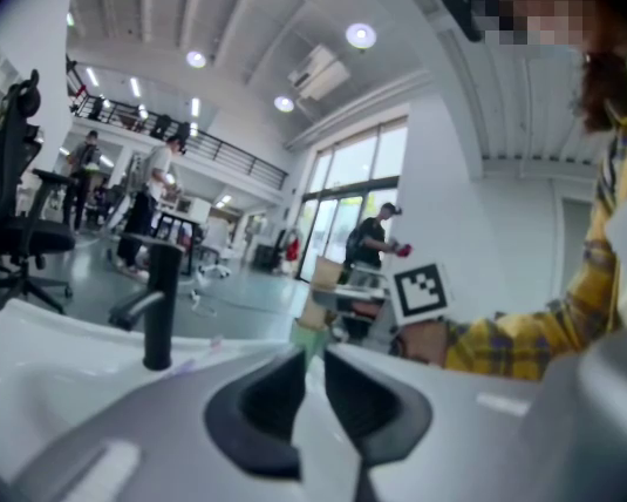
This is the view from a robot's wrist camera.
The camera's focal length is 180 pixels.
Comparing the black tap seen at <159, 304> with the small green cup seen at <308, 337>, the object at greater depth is the small green cup.
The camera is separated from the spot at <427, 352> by 0.18 m.
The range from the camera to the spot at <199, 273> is 2.39 m.
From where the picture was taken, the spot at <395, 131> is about 3.42 m away.
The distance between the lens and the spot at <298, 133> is 6.26 m.
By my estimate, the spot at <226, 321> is 1.32 m from the camera.
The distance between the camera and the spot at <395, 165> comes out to 3.24 m.
